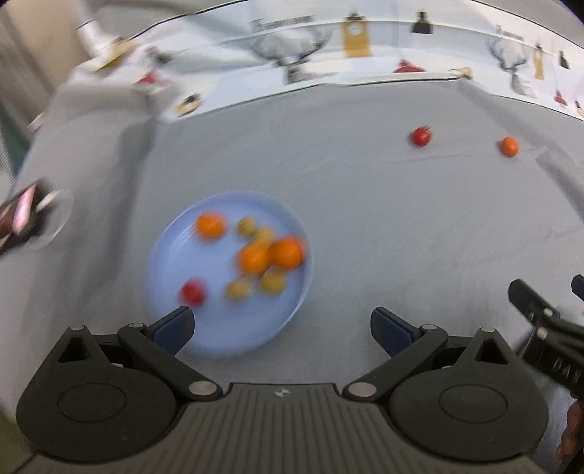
> Length of the straight line joining the surface at (406, 363) and the surface at (476, 290) (centimetres)? Roughly is fine. Use a full sentence.
The direct distance between the surface at (406, 363) and the surface at (476, 290) works out to 28 cm.
> need distance the surface at (73, 350) to the surface at (77, 254)
Use centimetres. Roughly is fine. Reply in plain English.
Straight-line distance, the surface at (73, 350) to the surface at (77, 254): 24 cm.
> From where this photo was taken, how far away is the surface at (73, 350) (centimetres)? Roughly is fine. Use a full sentence.
The surface at (73, 350) lies at roughly 7 cm from the camera.
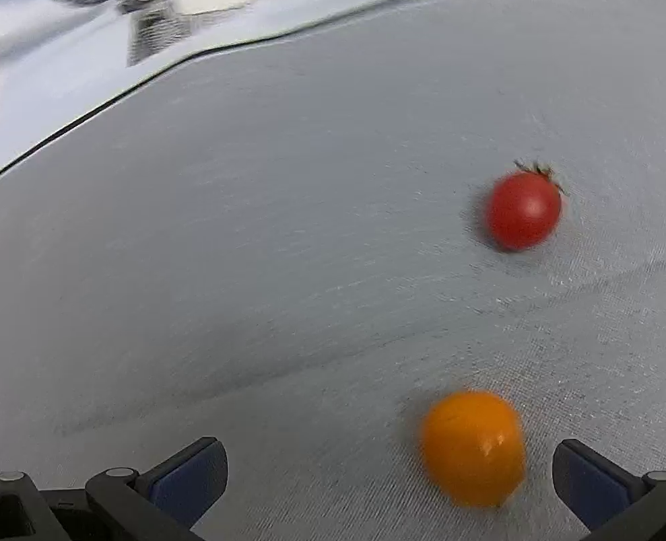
> Length of the straight line joining the surface at (634, 457) and the surface at (63, 430) (centimetres)? Roughly is fine. Use a full sentence.
The direct distance between the surface at (634, 457) and the surface at (63, 430) works out to 25 cm.
> need distance the surface at (431, 105) to the surface at (505, 455)
Use centimetres. Roughly is fine. Reply in plain English.
Straight-line distance, the surface at (431, 105) to the surface at (505, 455): 17 cm.
> From where this photo was taken, how far away is the surface at (574, 490) (centimetres)? Roughly is fine. Use a full sentence.
The surface at (574, 490) lies at roughly 11 cm from the camera.
